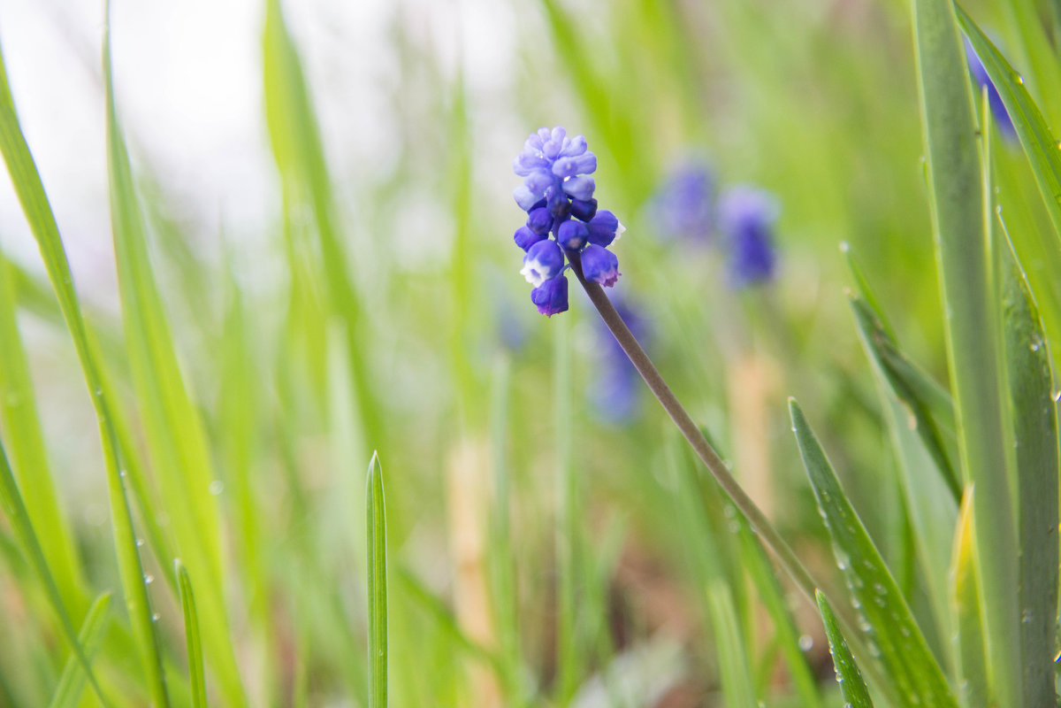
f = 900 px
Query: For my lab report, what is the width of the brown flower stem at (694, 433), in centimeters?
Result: About 0.2 centimeters across.
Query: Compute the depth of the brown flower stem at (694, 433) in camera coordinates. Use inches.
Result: The camera is 5.7 inches from the brown flower stem at (694, 433).
